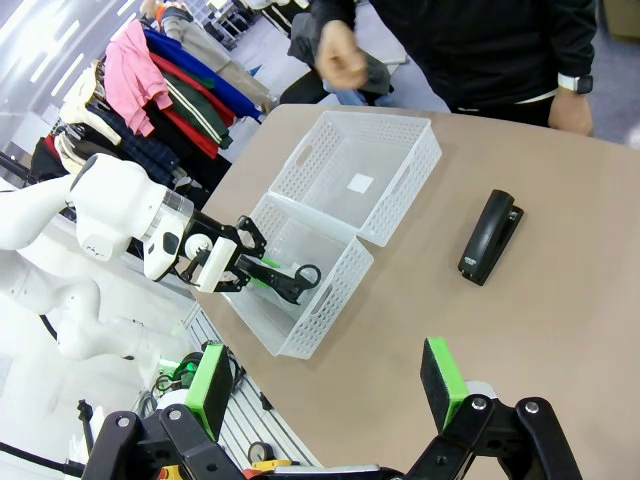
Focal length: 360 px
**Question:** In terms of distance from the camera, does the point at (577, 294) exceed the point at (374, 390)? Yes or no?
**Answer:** No.

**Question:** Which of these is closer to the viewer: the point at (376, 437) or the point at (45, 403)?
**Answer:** The point at (376, 437).

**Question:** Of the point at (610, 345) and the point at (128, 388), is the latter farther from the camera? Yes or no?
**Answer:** Yes.

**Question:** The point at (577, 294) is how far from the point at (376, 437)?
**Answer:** 30.6 cm.

